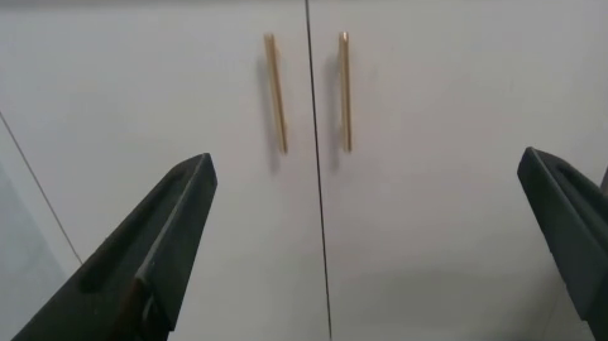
Query: How much distance separates the camera from pixel 49,13? (Unit: mm)
Result: Roughly 452 millimeters.
Query: For this image, determine the depth of pixel 19,239. (Unit: mm)
Result: About 591 millimeters from the camera.
Query: Is the gap between the camera and pixel 569,67 smaller than 260 millimeters?
Result: no
Query: What is the true 3D distance from pixel 382,196 to pixel 6,200? (Unit: mm)
Result: 495 millimeters
Query: Not the pixel distance, the real one: how far is pixel 19,239 from pixel 569,67? (Unit: mm)
Result: Roughly 731 millimeters in a straight line.
Query: Kindly provide the distance between pixel 49,13 and pixel 427,273. (Unit: mm)
Result: Close to 585 millimeters.
